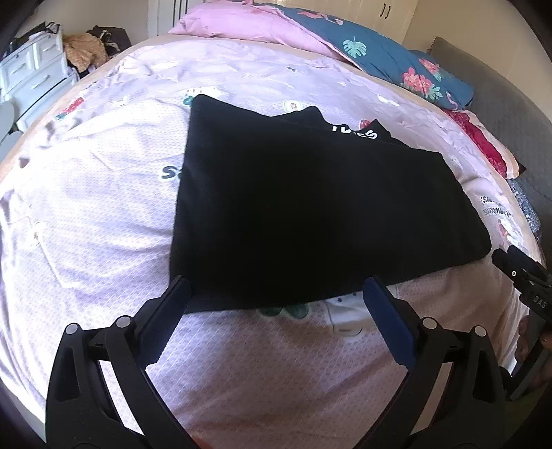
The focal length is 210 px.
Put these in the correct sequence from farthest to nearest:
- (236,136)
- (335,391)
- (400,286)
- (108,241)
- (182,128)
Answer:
(182,128) → (236,136) → (400,286) → (108,241) → (335,391)

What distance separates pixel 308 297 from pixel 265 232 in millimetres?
56

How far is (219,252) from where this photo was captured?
13.9 cm

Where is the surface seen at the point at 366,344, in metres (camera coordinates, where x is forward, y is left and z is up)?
(0.128, -0.067, -0.092)

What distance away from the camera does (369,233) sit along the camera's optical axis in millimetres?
181

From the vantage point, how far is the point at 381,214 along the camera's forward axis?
0.649 ft

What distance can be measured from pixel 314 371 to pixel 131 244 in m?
0.17

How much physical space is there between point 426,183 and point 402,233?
0.446 feet

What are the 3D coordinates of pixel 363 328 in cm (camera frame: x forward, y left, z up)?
(13.6, -6.7, -8.2)

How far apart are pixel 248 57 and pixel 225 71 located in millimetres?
134

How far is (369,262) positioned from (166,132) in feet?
0.85

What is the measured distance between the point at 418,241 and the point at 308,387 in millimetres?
177

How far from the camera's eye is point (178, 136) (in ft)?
0.70

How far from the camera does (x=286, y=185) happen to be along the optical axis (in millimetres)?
190

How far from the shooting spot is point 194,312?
123 millimetres

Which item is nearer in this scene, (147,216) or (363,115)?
(147,216)

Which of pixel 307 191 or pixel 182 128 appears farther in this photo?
pixel 182 128

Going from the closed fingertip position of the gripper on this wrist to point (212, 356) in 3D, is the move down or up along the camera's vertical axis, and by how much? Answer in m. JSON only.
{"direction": "down", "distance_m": 0.052}

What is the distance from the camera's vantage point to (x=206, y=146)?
0.19 m

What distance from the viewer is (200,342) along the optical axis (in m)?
0.12

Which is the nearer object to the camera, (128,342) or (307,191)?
(128,342)

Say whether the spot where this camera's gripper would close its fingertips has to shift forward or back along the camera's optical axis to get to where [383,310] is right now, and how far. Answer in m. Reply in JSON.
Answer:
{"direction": "back", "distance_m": 0.047}

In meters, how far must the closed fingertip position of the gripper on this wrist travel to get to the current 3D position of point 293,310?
0.03

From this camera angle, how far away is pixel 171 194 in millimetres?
176

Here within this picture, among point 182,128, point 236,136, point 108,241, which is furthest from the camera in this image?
point 182,128

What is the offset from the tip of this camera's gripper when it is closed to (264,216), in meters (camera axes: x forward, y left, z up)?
(0.034, 0.008, 0.037)

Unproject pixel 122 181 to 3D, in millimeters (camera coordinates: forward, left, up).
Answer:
(172, 154, 39)
